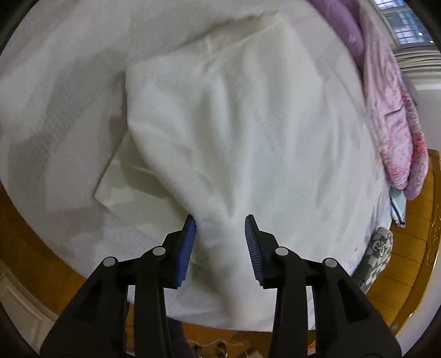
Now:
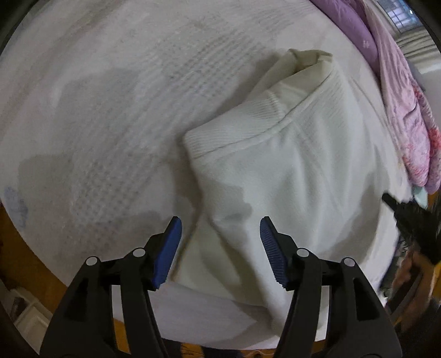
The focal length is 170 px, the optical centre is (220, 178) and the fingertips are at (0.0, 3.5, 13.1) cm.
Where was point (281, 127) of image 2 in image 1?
[208, 60]
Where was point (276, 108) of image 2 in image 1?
[206, 45]
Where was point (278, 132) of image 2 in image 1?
[204, 64]
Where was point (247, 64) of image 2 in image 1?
[202, 24]
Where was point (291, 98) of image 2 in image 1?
[224, 38]
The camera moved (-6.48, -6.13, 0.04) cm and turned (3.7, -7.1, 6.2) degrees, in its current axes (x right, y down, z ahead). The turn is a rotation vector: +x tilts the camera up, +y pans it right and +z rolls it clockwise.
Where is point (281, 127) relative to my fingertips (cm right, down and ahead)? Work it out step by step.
In image 1: (208, 60)
Lens distortion: too large to triangulate
Depth by eye ≈ 13.7 cm
Right of the camera ≈ 5.3 cm
Down from the camera ≈ -4.4 cm
Offset = (right, down, depth) − fingertips = (5.3, -4.4, 13.7) − (0.0, 3.5, 13.1) = (5.3, -7.9, 0.6) cm
Between the fingers? no
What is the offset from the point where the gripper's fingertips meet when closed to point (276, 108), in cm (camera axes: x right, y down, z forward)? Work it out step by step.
In image 1: (206, 45)
Lens distortion: too large to triangulate
Depth by eye ≈ 13.6 cm
Right of the camera ≈ 5.0 cm
Down from the camera ≈ -6.2 cm
Offset = (right, down, depth) − fingertips = (5.0, -6.2, 13.6) − (0.0, 3.5, 13.1) = (5.0, -9.7, 0.5) cm
Between the fingers? no
